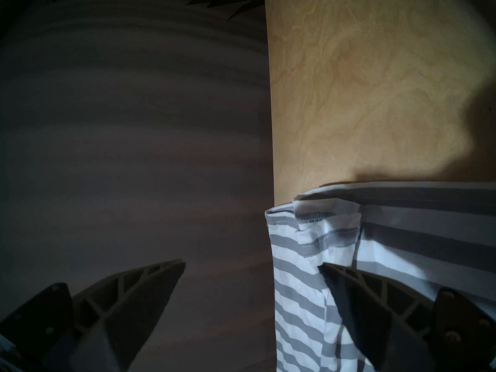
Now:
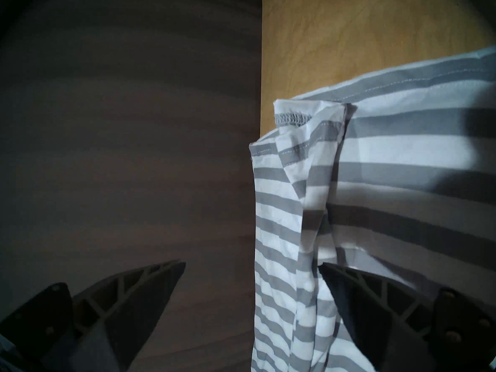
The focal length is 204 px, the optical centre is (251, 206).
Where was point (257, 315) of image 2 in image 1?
[279, 369]
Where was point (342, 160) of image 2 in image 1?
[359, 258]
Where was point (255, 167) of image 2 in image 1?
[271, 233]
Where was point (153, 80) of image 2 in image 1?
[160, 123]
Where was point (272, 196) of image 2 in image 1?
[290, 265]
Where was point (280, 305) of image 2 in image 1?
[302, 365]
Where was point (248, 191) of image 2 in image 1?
[256, 222]
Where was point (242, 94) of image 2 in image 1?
[246, 130]
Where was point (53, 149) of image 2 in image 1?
[64, 195]
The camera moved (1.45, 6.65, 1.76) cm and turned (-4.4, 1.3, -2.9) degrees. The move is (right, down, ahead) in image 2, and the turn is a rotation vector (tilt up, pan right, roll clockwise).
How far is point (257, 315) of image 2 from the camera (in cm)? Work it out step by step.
Match in image 1: (279, 369)
Lens distortion: too large to triangulate
Depth ≈ 26.2 cm
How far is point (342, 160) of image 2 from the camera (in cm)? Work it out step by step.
Match in image 1: (359, 258)
Lens distortion: small
Corrected for the turn = (359, 258) rotated by (4.4, -1.3, 2.9) degrees = (349, 246)
Parallax in y = 246 - 160 = 86 px
Pixels from centre = 246 - 206 = 40 px
Depth = (focal length × move down - pixels from centre × move ahead) / parallax = (204 × 6.65 - 40 × 1.76) / 86 = (1356.6 - 70.4) / 86 = 1286.2 / 86 = 15.0 cm
